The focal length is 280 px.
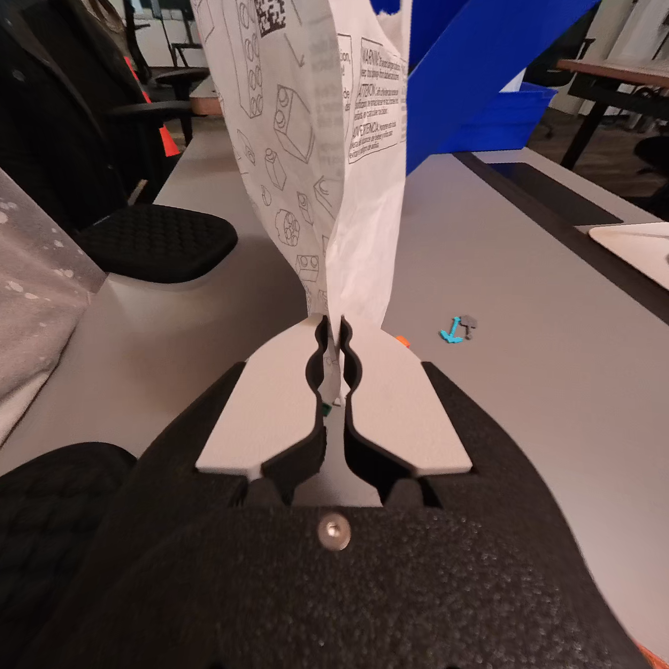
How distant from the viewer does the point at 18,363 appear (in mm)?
202

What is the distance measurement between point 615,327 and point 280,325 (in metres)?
0.32

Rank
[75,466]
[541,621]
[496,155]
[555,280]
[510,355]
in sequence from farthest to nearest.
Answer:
[496,155] → [555,280] → [510,355] → [75,466] → [541,621]

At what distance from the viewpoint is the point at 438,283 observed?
31.1 centimetres

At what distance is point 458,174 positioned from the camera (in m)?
0.53

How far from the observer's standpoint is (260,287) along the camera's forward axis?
0.987 ft

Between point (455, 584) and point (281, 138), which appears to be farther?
point (281, 138)

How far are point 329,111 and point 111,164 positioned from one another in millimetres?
1039

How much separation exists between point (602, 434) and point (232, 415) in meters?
0.26

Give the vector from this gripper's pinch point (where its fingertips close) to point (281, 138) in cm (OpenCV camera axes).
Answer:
(-1.9, -6.2, -4.3)

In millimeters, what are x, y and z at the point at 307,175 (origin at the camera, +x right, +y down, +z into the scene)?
(-10, -58, 101)

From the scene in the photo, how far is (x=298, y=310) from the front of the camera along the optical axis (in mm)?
278

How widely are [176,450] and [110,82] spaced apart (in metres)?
1.35

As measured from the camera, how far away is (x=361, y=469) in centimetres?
7.4

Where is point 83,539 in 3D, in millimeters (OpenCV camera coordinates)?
(-125, 102, 140)

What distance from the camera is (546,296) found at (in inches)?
11.81

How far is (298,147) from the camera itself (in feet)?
0.32

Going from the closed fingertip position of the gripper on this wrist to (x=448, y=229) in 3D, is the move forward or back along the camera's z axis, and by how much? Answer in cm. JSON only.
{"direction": "forward", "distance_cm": 24.8}

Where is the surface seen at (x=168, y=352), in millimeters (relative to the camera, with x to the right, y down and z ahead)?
(-143, 15, 242)

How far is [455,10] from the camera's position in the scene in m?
0.34

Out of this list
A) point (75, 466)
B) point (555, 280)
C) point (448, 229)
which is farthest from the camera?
point (448, 229)

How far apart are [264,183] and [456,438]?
119 mm

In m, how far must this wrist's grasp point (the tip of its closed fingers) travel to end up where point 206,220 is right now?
0.30

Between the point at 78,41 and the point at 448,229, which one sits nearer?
the point at 448,229

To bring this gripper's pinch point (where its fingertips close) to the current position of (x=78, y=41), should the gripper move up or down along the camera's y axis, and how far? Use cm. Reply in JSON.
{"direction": "up", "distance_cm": 84.3}

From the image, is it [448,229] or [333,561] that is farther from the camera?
[448,229]

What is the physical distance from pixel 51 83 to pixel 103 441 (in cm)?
96.7
